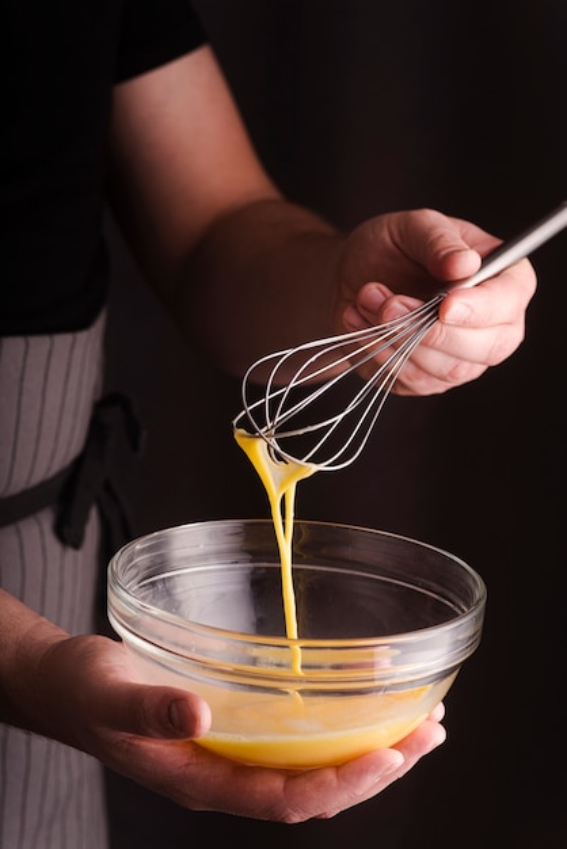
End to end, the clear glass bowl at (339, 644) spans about 19 centimeters.
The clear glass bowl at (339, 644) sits 93 centimeters from the camera.
